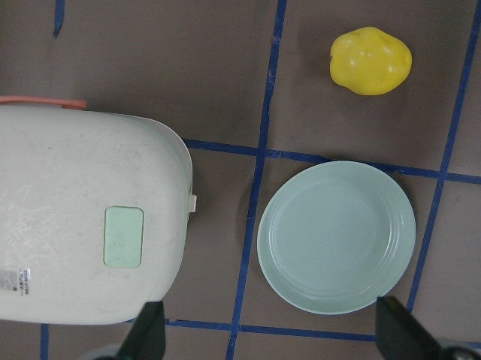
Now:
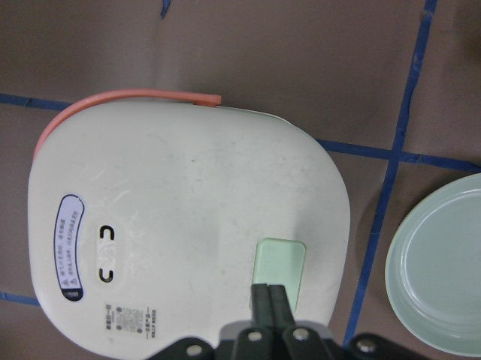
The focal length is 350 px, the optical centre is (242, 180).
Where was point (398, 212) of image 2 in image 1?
[268, 199]
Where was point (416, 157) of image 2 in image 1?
[277, 153]
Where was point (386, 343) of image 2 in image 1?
on the gripper
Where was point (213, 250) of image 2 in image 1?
[70, 218]
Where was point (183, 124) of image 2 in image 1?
[42, 120]
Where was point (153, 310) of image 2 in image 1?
[25, 270]
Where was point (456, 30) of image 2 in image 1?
[299, 51]
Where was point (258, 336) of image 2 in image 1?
on the gripper
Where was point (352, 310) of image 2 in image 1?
[238, 285]
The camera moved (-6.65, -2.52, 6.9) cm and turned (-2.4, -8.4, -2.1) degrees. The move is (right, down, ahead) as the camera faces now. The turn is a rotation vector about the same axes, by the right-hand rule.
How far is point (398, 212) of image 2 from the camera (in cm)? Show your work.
In image 1: (268, 199)
Lens distortion: small
Without the rotation = (268, 199) rotated by (2.4, 8.4, 2.1) degrees = (320, 186)
Shift in x = 320 − 398 = -78 px
Pixels from centre = 320 − 242 = 78 px
Depth = (focal length × move right − pixels from centre × move ahead) / shift = (350 × (-6.65) − 78 × 6.9) / (-78) = (-2327.5 − 538.2) / (-78) = -2865.7 / (-78) = 36.7 cm
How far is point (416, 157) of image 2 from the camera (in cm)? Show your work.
In image 1: (277, 153)
Lens distortion: small
Without the rotation = (277, 153) rotated by (2.4, 8.4, 2.1) degrees = (332, 140)
Shift in x = 332 − 416 = -84 px
Pixels from centre = 332 − 242 = 90 px
Depth = (focal length × move right − pixels from centre × move ahead) / shift = (350 × (-6.65) − 90 × 6.9) / (-84) = (-2327.5 − 621) / (-84) = -2948.5 / (-84) = 35.1 cm
